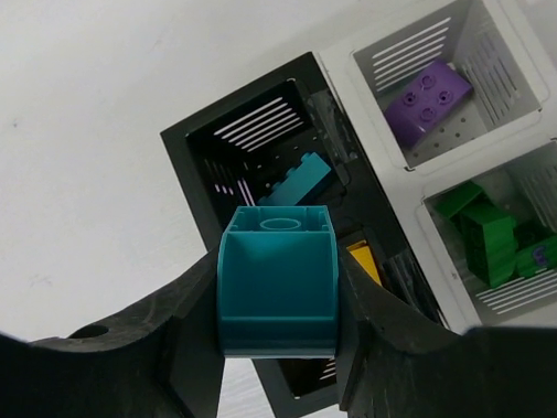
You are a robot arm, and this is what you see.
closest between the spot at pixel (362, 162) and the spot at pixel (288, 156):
the spot at pixel (362, 162)
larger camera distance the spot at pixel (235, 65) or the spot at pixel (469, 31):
the spot at pixel (235, 65)
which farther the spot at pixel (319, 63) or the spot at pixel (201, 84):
the spot at pixel (201, 84)
